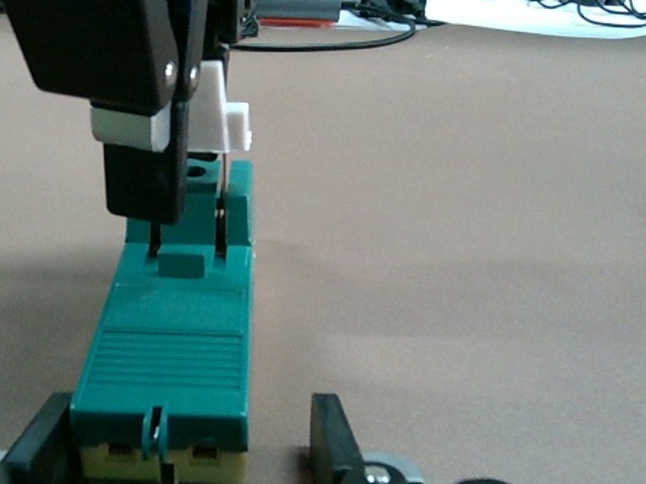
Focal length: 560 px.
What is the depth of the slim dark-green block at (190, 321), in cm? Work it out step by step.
True size: about 4.3 cm
Endpoints: (98, 319), (250, 323)
Apparent size = sqrt((250 - 98)^2 + (323 - 319)^2) = 152 px
Distance = focal length * true size / apparent size = 560 * 4.3 / 152 = 15.8 cm
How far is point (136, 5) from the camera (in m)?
0.107
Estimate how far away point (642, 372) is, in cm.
18.2
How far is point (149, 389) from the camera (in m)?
0.138
